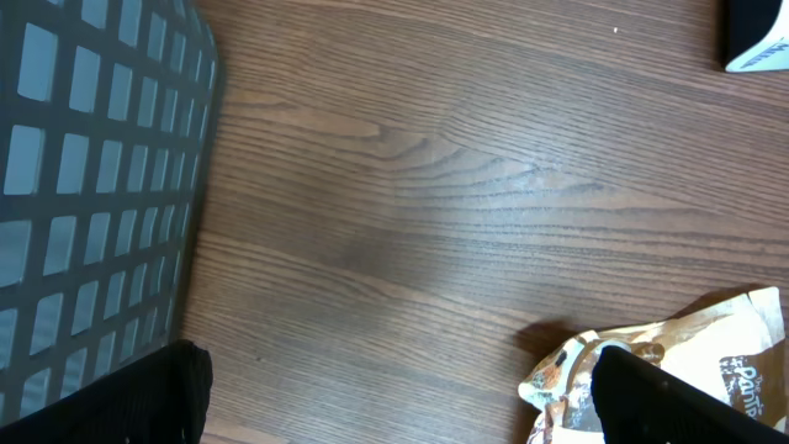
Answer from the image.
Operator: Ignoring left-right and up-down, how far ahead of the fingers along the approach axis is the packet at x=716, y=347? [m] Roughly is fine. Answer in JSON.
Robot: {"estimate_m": 0.17}
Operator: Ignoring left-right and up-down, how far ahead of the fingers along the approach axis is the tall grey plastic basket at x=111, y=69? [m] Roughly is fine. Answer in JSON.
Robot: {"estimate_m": 0.13}
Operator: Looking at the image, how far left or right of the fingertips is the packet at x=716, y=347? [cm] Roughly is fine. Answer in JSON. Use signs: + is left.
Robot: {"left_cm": -25}
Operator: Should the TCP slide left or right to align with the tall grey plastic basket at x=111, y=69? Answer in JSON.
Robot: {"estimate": "left"}
